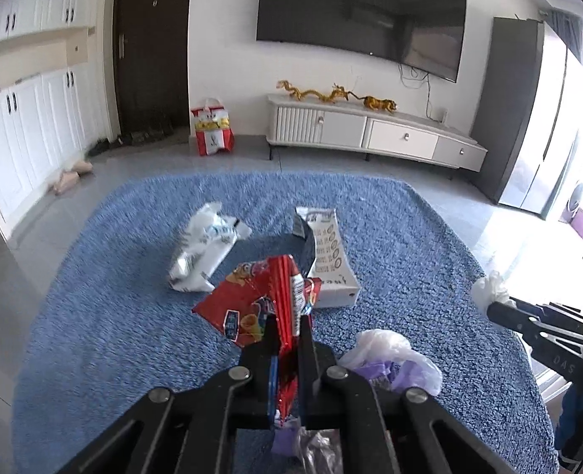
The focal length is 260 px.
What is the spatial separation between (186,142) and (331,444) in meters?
2.156

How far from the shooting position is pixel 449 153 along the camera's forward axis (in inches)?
65.80

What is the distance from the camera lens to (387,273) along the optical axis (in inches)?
11.40

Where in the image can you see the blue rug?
[123, 308]

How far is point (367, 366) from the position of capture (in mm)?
169

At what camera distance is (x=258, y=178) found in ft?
1.425

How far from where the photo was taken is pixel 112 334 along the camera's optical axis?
193mm

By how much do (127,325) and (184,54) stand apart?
248.1cm

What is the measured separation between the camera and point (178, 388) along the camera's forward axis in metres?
0.168

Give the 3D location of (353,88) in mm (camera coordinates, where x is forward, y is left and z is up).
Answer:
(1591, -441, 1067)

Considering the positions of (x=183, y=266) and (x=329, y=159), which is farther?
(x=329, y=159)

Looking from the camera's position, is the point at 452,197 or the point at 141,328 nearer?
the point at 141,328

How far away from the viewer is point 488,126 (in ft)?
5.182

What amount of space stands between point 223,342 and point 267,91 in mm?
1762

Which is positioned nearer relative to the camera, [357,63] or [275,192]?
[275,192]

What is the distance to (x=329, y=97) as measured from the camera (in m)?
1.568

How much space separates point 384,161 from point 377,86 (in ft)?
1.932

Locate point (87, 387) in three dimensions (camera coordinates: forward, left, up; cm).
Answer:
(14.6, 18.3, -13.0)
